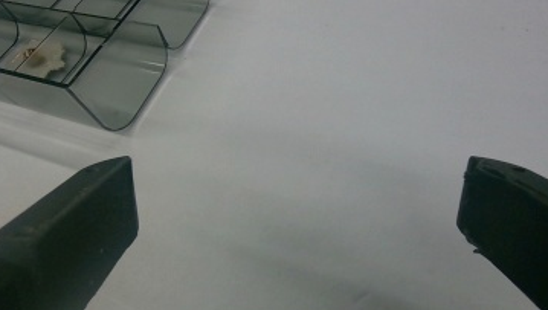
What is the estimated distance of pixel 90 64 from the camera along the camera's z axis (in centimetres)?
13.8

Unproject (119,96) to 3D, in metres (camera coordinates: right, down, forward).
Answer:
(-0.077, -0.029, 0.163)

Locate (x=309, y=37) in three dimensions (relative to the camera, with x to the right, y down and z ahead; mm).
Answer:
(21, -70, 195)

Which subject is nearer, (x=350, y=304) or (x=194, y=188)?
(x=350, y=304)

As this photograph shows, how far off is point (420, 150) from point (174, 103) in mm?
127

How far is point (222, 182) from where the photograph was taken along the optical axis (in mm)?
154

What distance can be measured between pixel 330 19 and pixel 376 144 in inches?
3.58

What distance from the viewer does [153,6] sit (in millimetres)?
167

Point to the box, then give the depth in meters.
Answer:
[124,78], 0.163 meters

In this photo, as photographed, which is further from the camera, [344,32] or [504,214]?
[344,32]

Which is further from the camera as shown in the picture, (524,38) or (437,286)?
(524,38)

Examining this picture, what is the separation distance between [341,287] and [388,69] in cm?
11.4

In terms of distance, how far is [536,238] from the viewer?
70mm

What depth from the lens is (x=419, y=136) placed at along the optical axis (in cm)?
15.6

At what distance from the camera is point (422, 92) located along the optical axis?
0.552 ft

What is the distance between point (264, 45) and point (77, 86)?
104 millimetres

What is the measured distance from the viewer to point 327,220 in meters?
0.140

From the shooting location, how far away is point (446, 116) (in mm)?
160
